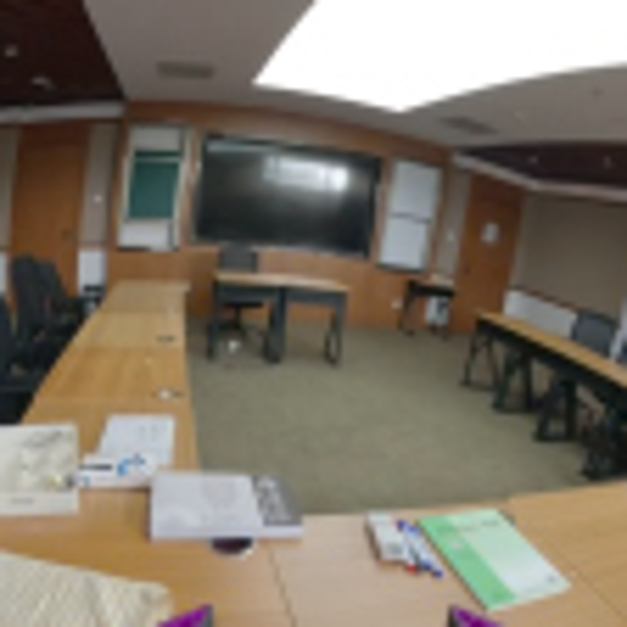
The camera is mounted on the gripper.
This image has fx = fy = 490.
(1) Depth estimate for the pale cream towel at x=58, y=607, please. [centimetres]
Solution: The camera is 53.1 cm from the pale cream towel at x=58, y=607.
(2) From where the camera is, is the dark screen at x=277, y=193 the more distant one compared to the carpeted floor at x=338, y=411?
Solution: yes
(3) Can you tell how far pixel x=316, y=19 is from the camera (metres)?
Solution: Looks like 2.700 m.
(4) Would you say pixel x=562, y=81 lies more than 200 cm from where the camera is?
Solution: yes
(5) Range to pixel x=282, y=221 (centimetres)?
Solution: The depth is 602.5 cm.
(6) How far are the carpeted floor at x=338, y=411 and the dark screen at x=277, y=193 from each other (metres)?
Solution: It's about 3.332 m.
